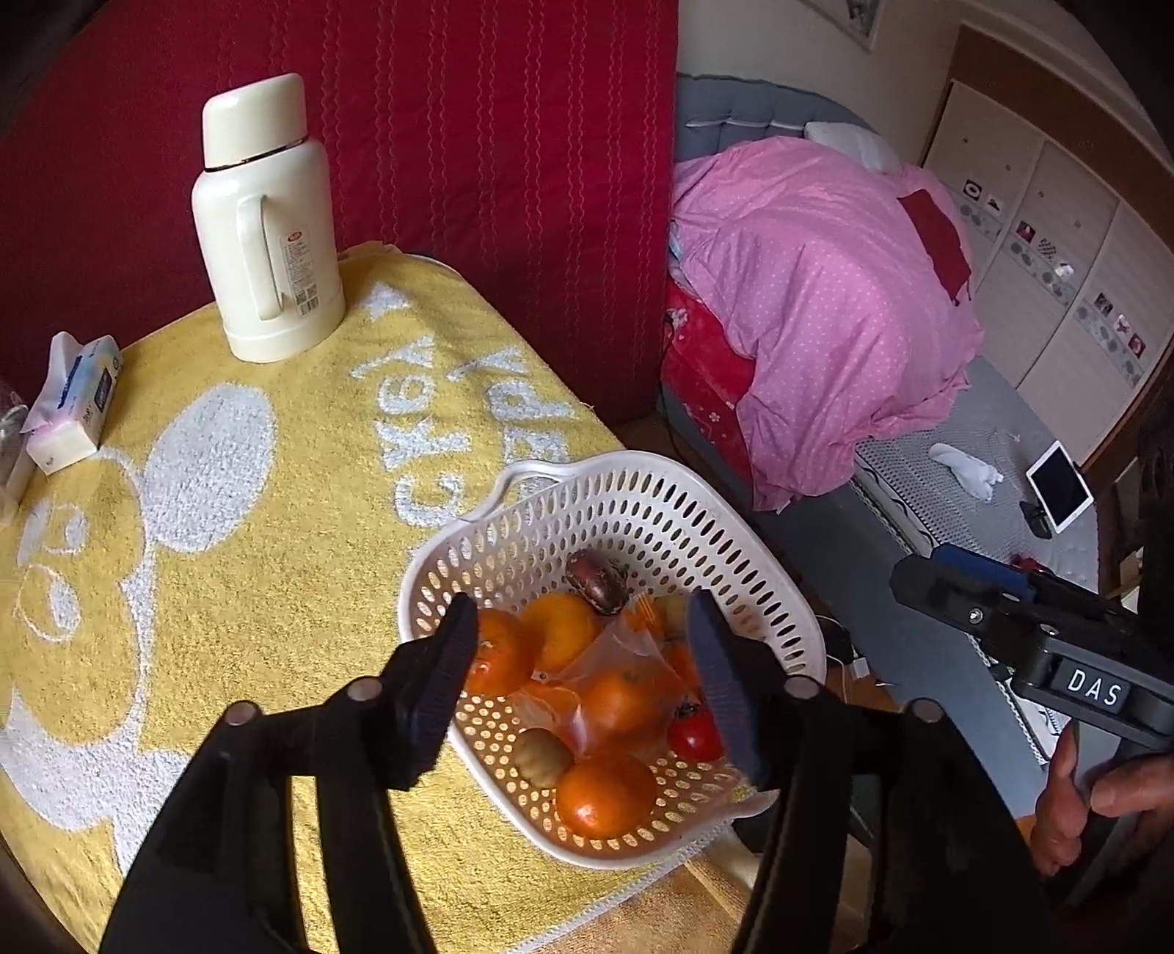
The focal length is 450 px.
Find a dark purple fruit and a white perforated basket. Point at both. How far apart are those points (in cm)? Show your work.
Dark purple fruit: at (595, 580), depth ≈ 22.5 cm
White perforated basket: at (661, 507), depth ≈ 24.8 cm
Gap across the image ≈ 5.2 cm
Depth gap = 24.8 − 22.5 = 2.3 cm
Distance = √(gap across the image² + depth gap²) = √(5.2² + 2.3²) = 5.7 cm
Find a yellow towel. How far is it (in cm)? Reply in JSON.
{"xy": [241, 588], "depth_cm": 21.3}
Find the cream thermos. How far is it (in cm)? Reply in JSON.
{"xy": [263, 221], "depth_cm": 20.9}
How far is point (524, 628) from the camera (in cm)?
19.3
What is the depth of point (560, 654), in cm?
20.2
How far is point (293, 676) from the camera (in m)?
0.195
